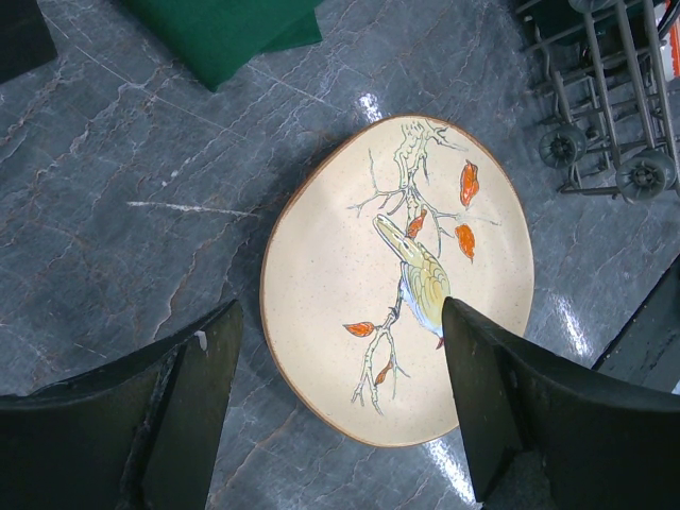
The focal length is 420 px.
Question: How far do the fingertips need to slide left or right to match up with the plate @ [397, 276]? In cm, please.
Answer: right: 3.5

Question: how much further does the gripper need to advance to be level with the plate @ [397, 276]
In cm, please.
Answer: 8.0

